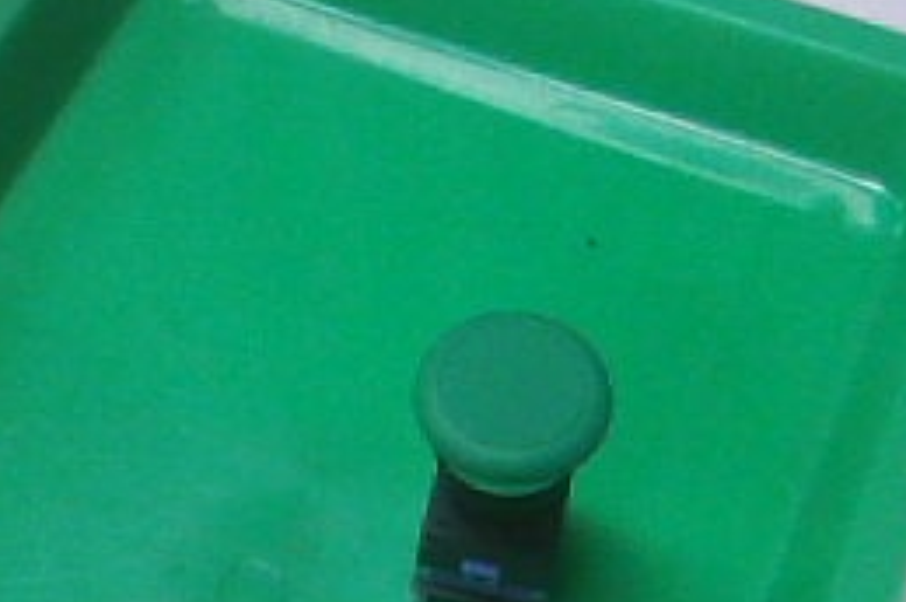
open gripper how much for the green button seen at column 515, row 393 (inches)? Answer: Around 1.5 in, I'd say.
